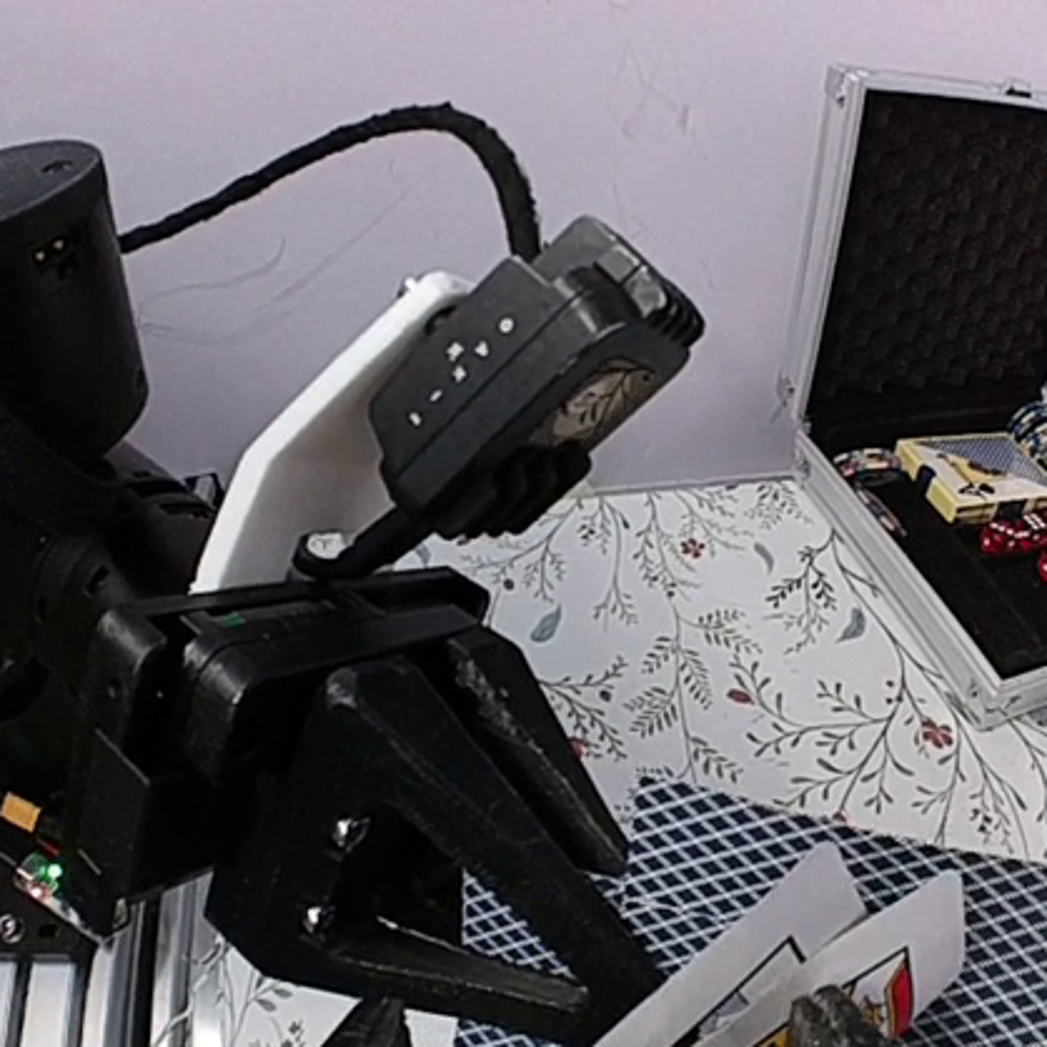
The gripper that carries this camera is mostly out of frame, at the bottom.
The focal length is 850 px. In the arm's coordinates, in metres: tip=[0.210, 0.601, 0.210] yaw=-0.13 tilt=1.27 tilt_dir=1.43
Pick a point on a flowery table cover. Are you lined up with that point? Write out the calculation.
Flowery table cover: pixel (710, 639)
Where the gripper would land if it went straight down: below the picture
Offset right in the picture ≈ 0.060 m
Offset up in the picture ≈ 0.251 m
Picture right, in the arm's axes = (cos(yaw), sin(yaw)) = (cos(-0.13), sin(-0.13)) = (0.992, -0.130)
Picture up, in the arm's axes = (-sin(yaw), cos(yaw)) = (0.130, 0.992)
Move = offset right * picture right + offset up * picture up = 0.060 * (0.992, -0.130) + 0.251 * (0.130, 0.992) = (0.092, 0.241) m
Target = tip + move = (0.210, 0.601) + (0.092, 0.241) = (0.302, 0.842) m
Length of the move = sqrt(0.092^2 + 0.241^2) = 0.258 m
Lined up (within 0.02 m)? 0.258 >= 0.02, so no
